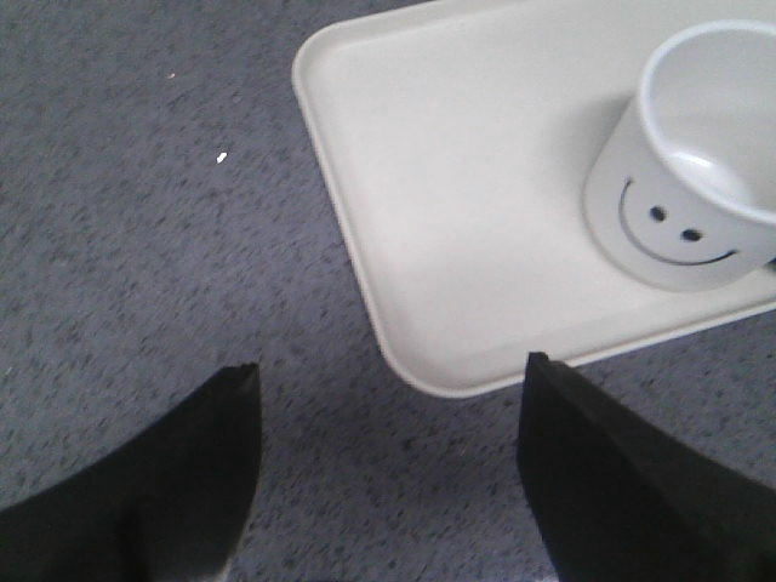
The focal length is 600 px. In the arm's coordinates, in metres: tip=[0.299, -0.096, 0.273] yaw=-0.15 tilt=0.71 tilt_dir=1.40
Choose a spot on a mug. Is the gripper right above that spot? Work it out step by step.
Mug: at (680, 199)
Spot straight below the gripper: (368, 466)
Gap right in the picture ≈ 0.110 m
Gap up in the picture ≈ 0.095 m
Picture right, in the arm's axes = (cos(yaw), sin(yaw)) = (cos(-0.15), sin(-0.15)) = (0.989, -0.149)
Picture up, in the arm's axes = (-sin(yaw), cos(yaw)) = (0.149, 0.989)
Move = gap right × picture right + gap up × picture up = 0.110 × (0.989, -0.149) + 0.095 × (0.149, 0.989) = (0.123, 0.078) m
New position = tip + move = (0.299, -0.096) + (0.123, 0.078) = (0.422, -0.018) m
Length of the move = √(0.123² + 0.078²) = 0.146 m
Lined up (within 0.02 m)? 0.146 ≥ 0.02, so no
